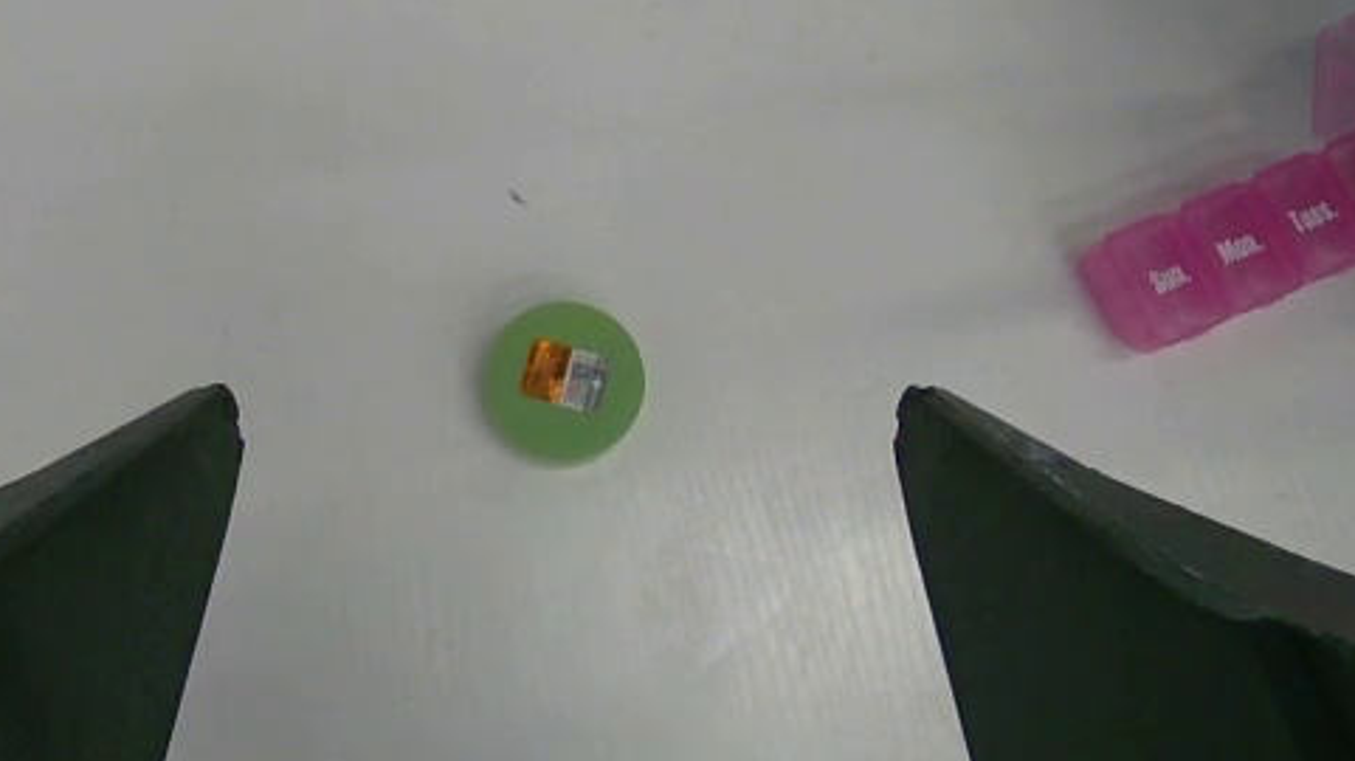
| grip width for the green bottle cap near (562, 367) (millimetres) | 48 |
